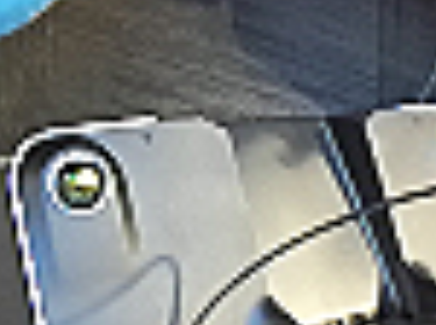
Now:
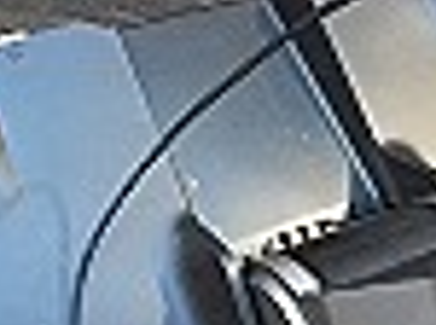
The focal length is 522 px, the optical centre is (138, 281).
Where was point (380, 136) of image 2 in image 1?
[409, 256]
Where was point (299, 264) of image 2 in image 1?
out of view
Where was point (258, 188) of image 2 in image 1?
[313, 282]
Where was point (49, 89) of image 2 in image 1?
[173, 173]
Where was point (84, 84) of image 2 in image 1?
[200, 173]
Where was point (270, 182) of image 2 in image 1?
[321, 279]
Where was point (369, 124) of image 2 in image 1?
[400, 244]
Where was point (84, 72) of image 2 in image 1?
[200, 163]
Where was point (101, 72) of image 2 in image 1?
[214, 165]
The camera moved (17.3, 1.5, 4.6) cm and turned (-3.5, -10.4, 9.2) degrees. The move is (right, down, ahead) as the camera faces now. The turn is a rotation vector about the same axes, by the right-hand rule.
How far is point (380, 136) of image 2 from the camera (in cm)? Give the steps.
Same point in image 1: (409, 256)
Lens distortion: small
Without the rotation = (409, 256) rotated by (3.5, 10.4, -9.2) degrees = (534, 162)
Parallax in x = 534 - 380 = 154 px
Pixels from centre = 534 - 138 = 396 px
Depth = (focal length * move right - pixels from centre * move ahead) / parallax = (522 * 17.3 - 396 * 4.6) / 154 = (9030.6 - 1821.6) / 154 = 7209 / 154 = 46.8 cm
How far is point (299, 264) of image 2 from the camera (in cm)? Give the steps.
Same point in image 1: out of view, so can't triangulate
Depth ≈ 35.7 cm
